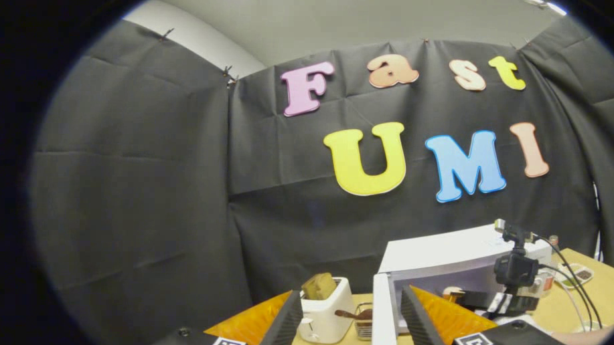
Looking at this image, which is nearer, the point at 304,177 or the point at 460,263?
the point at 460,263

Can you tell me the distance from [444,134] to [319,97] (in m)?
0.62

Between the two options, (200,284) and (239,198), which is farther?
(239,198)

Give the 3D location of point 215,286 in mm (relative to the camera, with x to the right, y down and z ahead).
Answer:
(-385, 482, 676)

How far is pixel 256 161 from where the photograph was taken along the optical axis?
3.168 feet

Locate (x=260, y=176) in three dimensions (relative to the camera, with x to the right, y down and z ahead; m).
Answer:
(-0.206, 0.015, 0.935)

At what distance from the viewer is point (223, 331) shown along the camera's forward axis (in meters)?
0.07

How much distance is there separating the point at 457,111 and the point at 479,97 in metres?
0.19

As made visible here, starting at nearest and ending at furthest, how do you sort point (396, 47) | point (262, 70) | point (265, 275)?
point (265, 275)
point (396, 47)
point (262, 70)

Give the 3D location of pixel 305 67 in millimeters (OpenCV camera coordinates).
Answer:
(-37, -689, 1100)

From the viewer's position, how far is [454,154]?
715mm

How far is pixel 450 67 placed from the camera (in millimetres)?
815

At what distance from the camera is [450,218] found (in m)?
0.67

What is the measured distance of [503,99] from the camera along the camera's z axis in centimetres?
67.3

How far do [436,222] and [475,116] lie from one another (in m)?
0.59

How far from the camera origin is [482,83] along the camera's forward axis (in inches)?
29.09

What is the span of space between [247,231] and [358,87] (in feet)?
3.03

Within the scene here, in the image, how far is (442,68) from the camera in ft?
2.72

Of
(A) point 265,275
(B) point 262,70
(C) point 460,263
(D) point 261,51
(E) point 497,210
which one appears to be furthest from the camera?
(D) point 261,51

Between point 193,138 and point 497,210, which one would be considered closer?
point 497,210

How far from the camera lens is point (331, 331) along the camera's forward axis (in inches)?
16.01

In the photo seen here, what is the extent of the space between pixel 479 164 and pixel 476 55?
828 mm

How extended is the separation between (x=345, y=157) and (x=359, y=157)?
0.179 feet
